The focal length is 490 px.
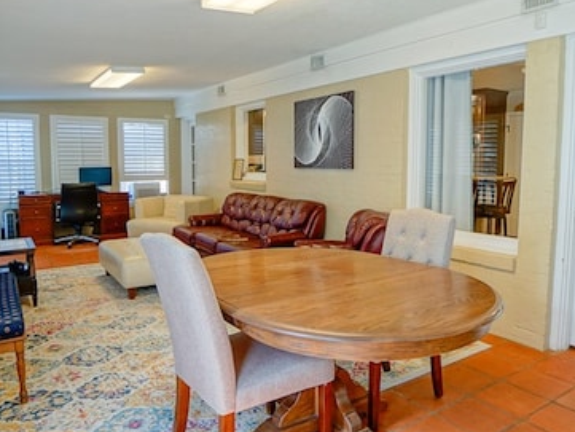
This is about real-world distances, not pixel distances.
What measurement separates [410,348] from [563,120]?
88.9 inches

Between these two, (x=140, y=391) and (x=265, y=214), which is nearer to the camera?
(x=140, y=391)

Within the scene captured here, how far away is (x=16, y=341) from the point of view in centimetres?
245

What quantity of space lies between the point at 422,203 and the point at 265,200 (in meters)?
1.97

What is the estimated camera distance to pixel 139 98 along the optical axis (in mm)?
8127

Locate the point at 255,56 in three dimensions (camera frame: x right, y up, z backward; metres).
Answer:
(-0.32, 1.64, -5.05)

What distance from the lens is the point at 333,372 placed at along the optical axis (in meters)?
1.96

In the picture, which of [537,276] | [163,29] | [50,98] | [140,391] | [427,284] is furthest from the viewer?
[50,98]

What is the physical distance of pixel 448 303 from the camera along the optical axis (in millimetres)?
1822

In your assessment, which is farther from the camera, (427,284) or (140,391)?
(140,391)

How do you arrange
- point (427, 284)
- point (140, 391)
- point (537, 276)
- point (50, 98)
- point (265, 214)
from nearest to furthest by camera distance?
1. point (427, 284)
2. point (140, 391)
3. point (537, 276)
4. point (265, 214)
5. point (50, 98)

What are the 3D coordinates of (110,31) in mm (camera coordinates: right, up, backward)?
(-1420, 1490, -3989)

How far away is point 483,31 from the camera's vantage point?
3.36 m

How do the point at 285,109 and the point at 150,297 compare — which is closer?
the point at 150,297

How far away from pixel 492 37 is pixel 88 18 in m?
2.90

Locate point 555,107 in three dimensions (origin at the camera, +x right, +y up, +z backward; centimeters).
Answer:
(169, 68, -302)

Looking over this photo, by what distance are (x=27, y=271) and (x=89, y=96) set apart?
4.29 metres

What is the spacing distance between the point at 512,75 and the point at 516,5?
1.49 metres

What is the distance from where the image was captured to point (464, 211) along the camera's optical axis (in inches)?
154

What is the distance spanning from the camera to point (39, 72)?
5551 millimetres

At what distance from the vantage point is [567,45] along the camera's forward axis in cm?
296

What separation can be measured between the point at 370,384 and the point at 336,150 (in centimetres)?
296

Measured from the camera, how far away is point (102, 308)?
13.4ft
